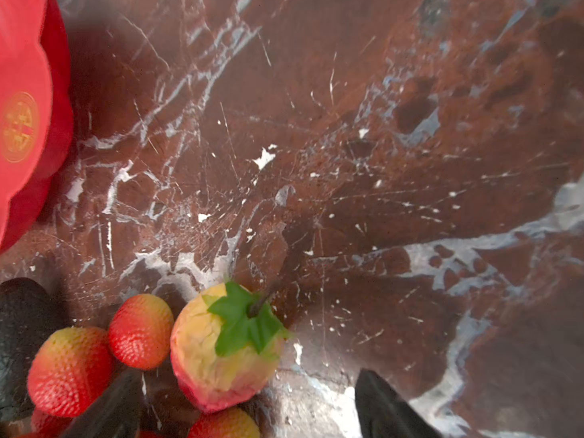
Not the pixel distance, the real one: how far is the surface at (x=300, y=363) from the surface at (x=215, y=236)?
around 8.0 cm
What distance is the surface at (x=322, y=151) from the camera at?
around 14.8 cm
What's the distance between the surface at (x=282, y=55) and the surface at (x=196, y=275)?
around 13.0 cm
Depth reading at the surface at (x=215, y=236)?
around 15.8 cm
